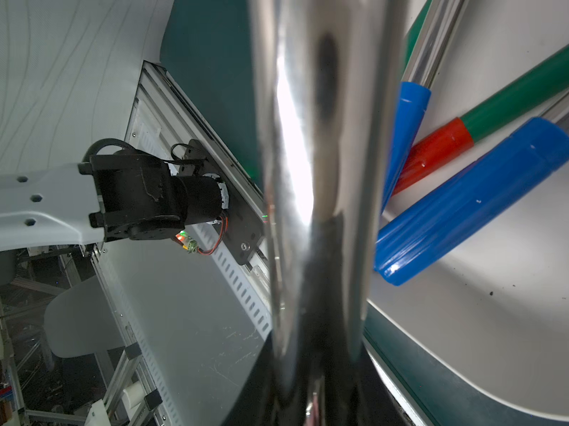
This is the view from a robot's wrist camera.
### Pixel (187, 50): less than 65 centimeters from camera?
Yes.

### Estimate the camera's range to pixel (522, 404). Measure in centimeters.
11.9 centimeters.

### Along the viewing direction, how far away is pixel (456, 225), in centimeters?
12.7 centimeters.

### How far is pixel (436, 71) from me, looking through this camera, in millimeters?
152 millimeters.

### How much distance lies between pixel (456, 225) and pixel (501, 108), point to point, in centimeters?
9.1 centimeters.

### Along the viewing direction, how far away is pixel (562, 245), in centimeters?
14.5 centimeters.

